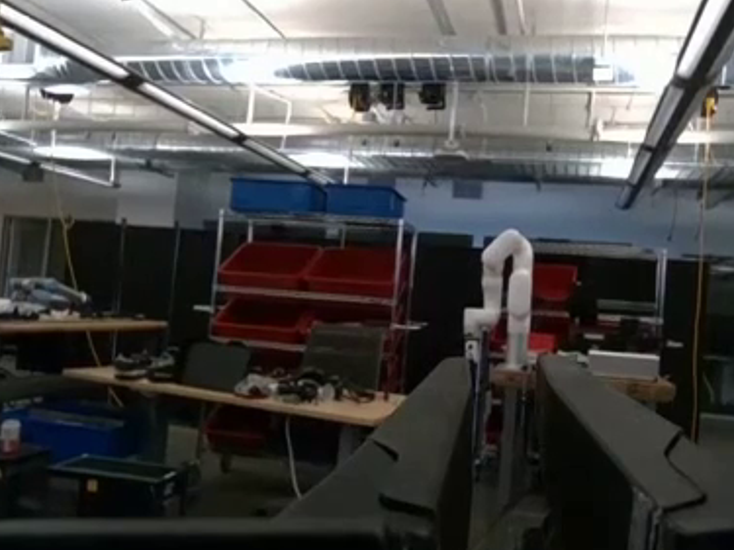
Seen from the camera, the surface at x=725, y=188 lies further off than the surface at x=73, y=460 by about 2.1 m.
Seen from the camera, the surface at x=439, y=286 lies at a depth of 3.7 m.
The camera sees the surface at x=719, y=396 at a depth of 4.6 m.
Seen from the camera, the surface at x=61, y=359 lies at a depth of 3.7 m.
